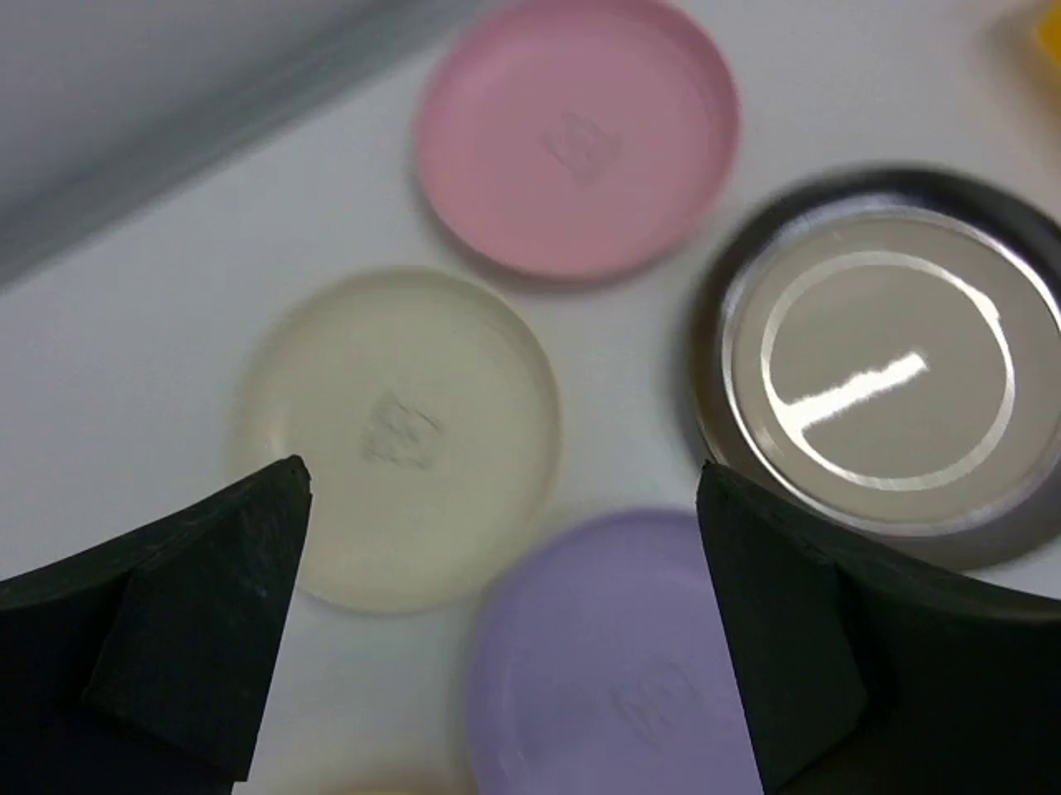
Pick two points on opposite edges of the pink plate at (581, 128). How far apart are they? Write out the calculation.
Actual size ≈ 19.8 cm
Edge pixels: (418, 139), (736, 139)
Size in the image = 736 - 418 = 318 px
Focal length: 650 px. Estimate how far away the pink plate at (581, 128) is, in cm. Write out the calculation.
Distance = focal length * actual size / size in the image = 650 * 19.8 / 318 = 40.5 cm
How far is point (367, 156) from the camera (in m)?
0.43
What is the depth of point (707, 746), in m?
0.33
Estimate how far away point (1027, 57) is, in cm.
39.0
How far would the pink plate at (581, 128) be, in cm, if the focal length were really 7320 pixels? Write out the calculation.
Distance = focal length * actual size / size in the image = 7320 * 19.8 / 318 = 455.8 cm
